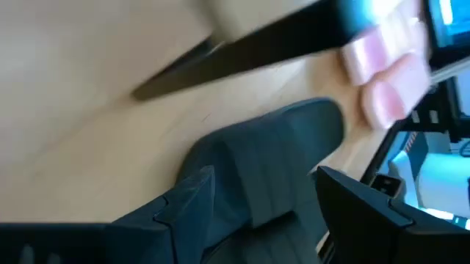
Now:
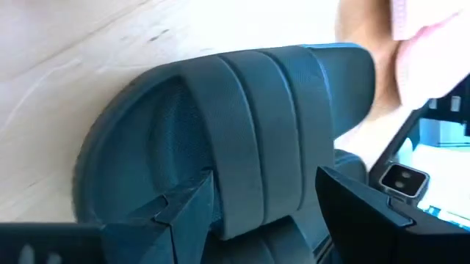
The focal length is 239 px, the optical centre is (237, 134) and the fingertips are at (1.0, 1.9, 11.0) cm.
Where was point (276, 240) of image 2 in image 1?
[290, 230]
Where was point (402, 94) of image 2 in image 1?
[371, 122]
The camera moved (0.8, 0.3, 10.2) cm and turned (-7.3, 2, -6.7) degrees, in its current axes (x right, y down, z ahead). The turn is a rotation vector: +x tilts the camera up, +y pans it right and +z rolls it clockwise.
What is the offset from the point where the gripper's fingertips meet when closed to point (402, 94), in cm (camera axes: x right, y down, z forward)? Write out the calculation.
Same point in image 1: (371, 122)
Lens distortion: small
Corrected for the turn = (371, 122) rotated by (7.3, -2, 6.7) degrees = (364, 107)
Parallax in x = 364 - 402 = -38 px
Pixels from centre = 364 - 237 = 127 px
Depth = (focal length * move right - pixels from centre * move ahead) / parallax = (239 * 0.8 - 127 * 10.2) / (-38) = (191.2 - 1295.4) / (-38) = -1104.2 / (-38) = 29.1 cm
Right of the camera ≈ 20.3 cm
Down from the camera ≈ -5.0 cm
Offset = (right, down, depth) - fingertips = (20.3, -5.0, 29.1) - (1.0, 1.9, 11.0) = (19.3, -6.9, 18.1) cm
Would closing now pinch that exact spot? no
